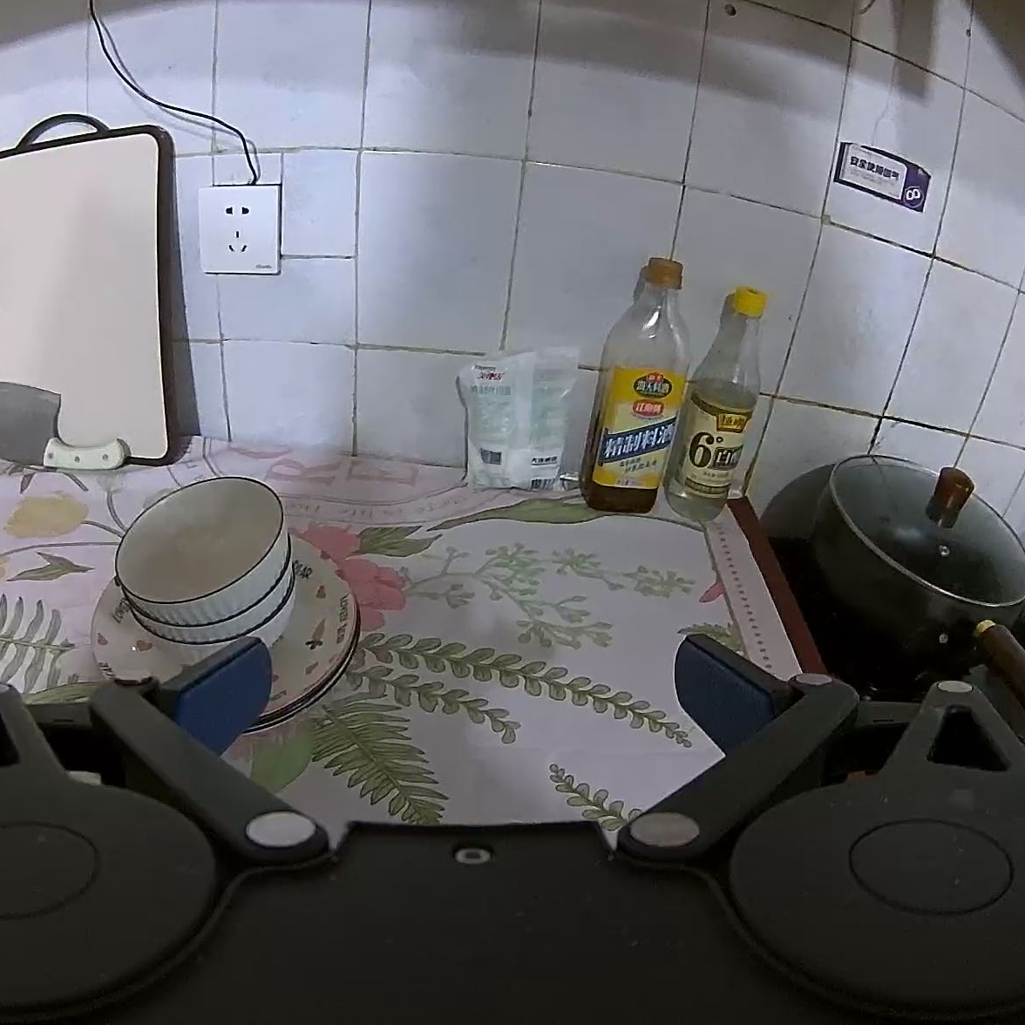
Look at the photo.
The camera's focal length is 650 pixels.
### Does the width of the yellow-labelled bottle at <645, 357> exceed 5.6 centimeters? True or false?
True

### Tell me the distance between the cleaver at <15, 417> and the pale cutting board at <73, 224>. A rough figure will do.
I get 25 centimeters.

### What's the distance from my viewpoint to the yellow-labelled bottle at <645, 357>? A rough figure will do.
About 59 centimeters from the camera.

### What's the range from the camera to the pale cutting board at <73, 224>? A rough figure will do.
About 55 centimeters.

